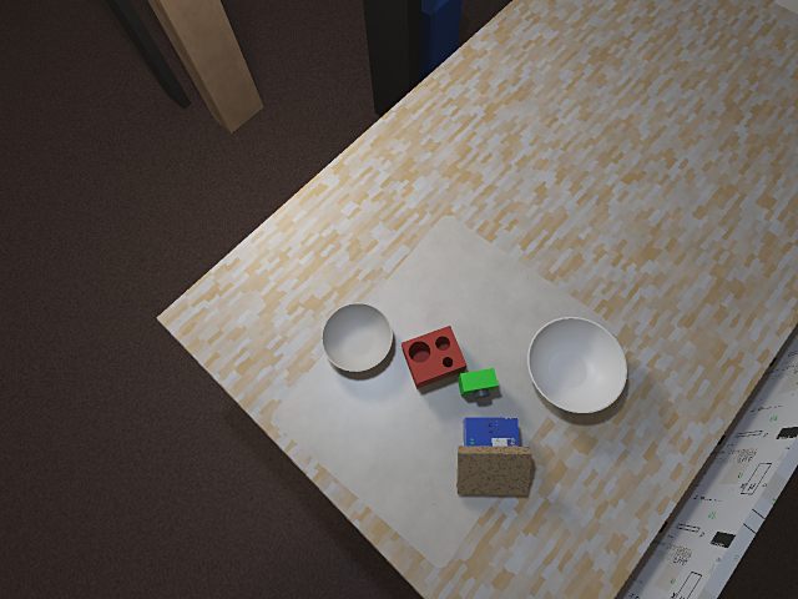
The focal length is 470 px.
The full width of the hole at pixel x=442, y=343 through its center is 27 mm.
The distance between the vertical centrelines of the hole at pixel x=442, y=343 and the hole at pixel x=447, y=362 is 36 mm.
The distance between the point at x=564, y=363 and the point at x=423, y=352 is 268 mm.
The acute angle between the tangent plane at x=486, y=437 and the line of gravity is 90 deg.
